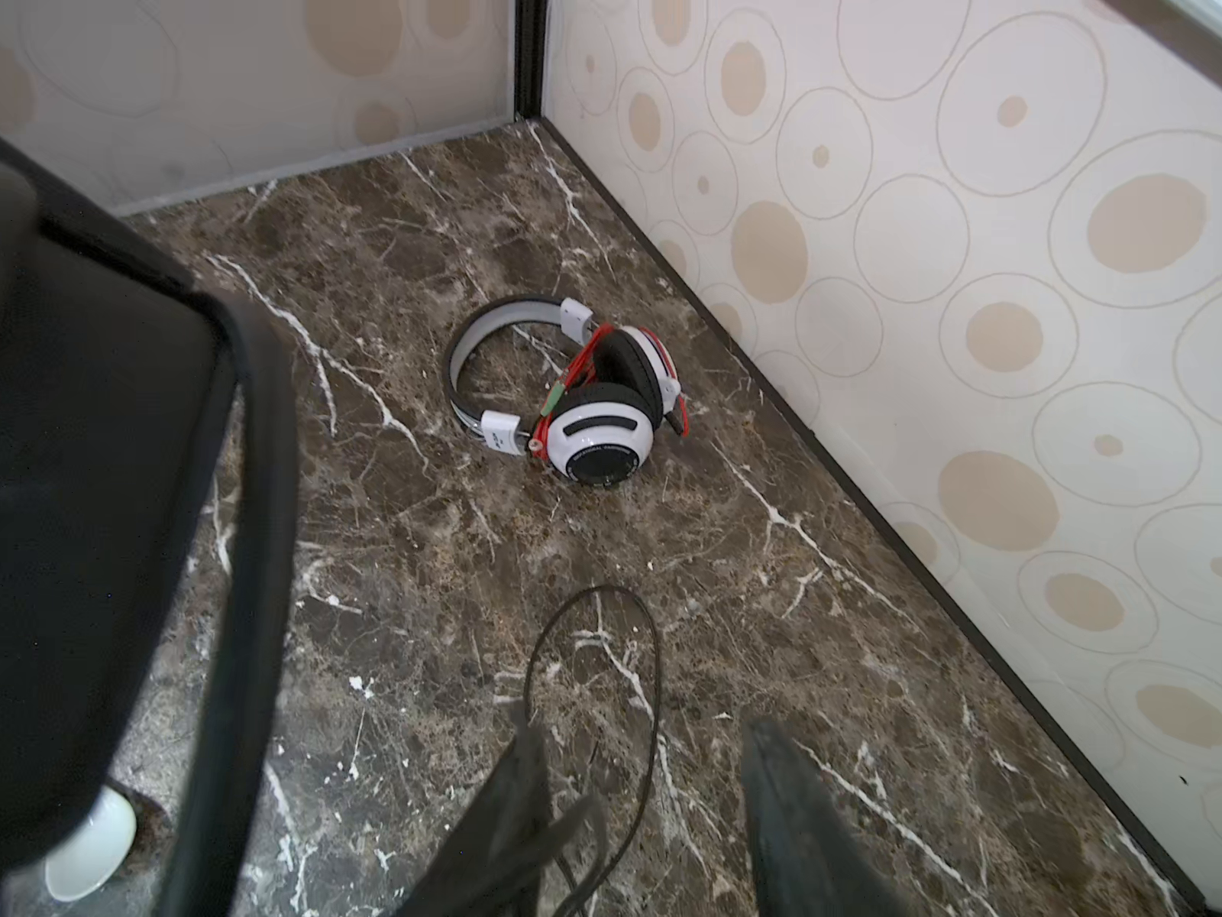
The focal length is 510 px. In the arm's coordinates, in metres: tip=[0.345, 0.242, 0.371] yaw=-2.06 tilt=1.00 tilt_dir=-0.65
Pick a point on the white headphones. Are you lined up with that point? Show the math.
White headphones: pixel (611, 399)
Spot straight below the gripper: (528, 756)
Gap right in the image: about 0.037 m
Gap up in the image: about 0.247 m
Image right, in the arm's axes = (cos(yaw), sin(yaw)) = (cos(-2.06), sin(-2.06)) = (-0.470, -0.883)
Image up, in the arm's axes = (-sin(yaw), cos(yaw)) = (0.883, -0.470)
Move = gap right * image right + gap up * image up = 0.037 * (-0.470, -0.883) + 0.247 * (0.883, -0.470) = (0.201, -0.149) m
New position = tip + move = (0.345, 0.242) + (0.201, -0.149) = (0.546, 0.093) m
Distance to move = sqrt(0.201^2 + (-0.149)^2) = 0.250 m
Lined up (within 0.02 m)? 0.250 >= 0.02, so no
